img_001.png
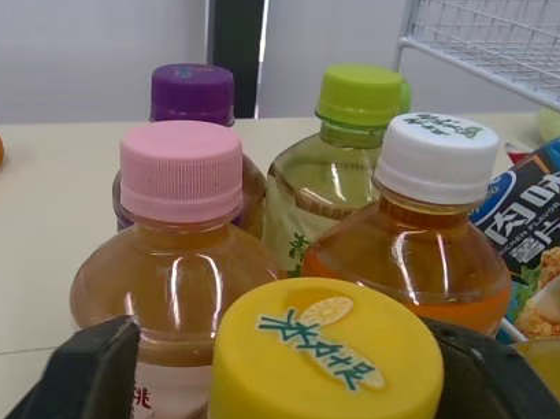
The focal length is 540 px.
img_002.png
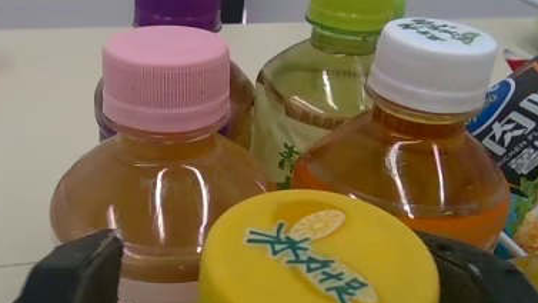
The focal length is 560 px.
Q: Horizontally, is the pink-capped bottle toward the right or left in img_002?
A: left
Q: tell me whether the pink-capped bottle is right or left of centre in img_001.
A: left
